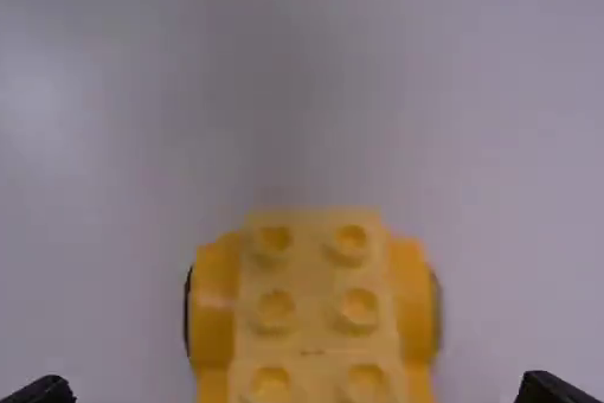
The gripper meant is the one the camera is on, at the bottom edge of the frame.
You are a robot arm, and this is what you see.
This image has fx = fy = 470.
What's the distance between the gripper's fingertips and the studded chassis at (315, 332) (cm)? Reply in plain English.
Straight-line range from the fingertips to the studded chassis at (315, 332): 1.6 centimeters.
